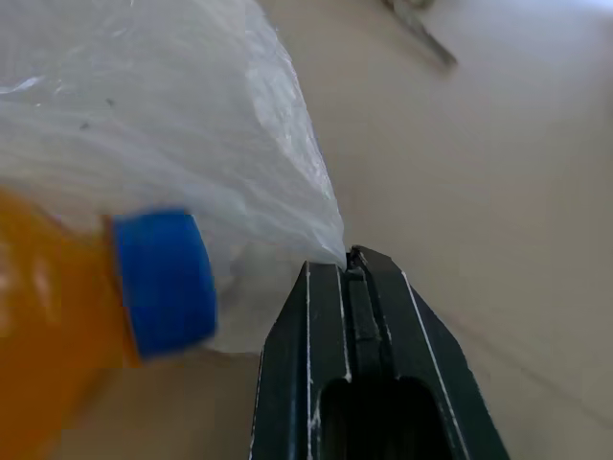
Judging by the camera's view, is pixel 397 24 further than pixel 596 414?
Yes

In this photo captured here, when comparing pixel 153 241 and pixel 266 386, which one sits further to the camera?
pixel 153 241

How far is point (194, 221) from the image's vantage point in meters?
0.081

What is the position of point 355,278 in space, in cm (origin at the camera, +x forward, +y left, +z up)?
(7.6, -1.1, -1.0)

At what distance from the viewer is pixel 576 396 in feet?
0.339

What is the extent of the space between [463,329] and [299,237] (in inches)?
2.28

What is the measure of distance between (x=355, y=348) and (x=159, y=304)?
0.129ft

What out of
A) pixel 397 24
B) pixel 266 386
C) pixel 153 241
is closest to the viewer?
pixel 266 386

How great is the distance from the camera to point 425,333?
62mm

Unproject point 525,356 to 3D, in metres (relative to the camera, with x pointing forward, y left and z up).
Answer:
(0.108, -0.065, -0.037)

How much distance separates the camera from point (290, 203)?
0.305 ft

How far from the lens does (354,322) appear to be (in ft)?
0.214

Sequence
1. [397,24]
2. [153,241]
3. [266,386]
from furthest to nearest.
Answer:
[397,24] > [153,241] > [266,386]

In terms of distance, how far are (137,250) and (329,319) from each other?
41 millimetres

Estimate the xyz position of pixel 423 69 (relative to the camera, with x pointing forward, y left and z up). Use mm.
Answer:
(193, -63, 82)

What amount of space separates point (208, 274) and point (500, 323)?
8.8cm

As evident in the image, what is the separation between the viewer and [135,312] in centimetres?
7.2

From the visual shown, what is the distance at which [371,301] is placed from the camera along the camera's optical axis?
0.227 feet

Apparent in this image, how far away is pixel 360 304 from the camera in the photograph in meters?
0.069

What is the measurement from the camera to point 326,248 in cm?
8.7

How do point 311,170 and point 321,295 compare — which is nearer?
point 321,295

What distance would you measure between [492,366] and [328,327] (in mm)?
67

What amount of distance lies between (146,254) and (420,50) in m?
0.188
